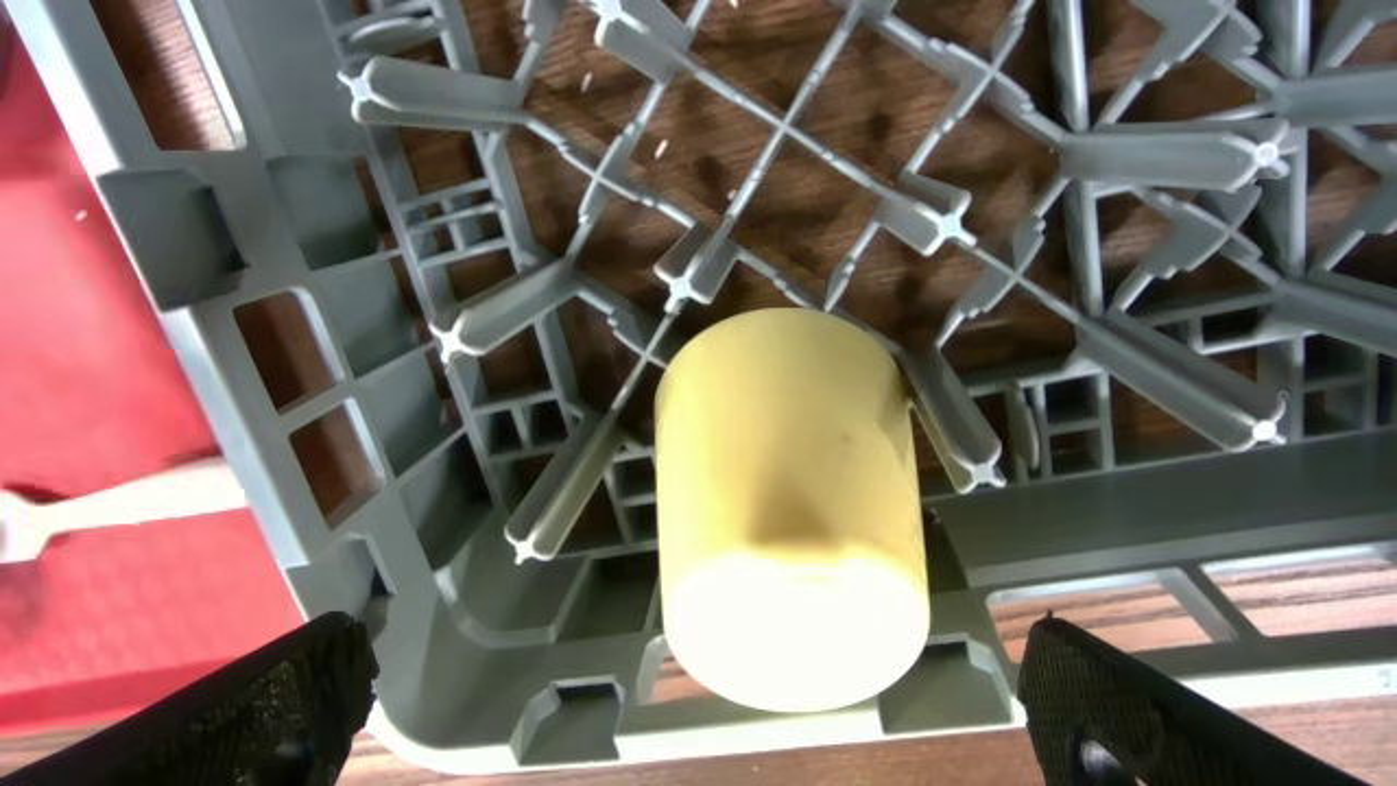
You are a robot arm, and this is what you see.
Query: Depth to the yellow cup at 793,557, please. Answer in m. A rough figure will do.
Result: 0.14 meters
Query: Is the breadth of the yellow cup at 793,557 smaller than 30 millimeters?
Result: No
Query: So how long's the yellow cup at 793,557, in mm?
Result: 95 millimeters
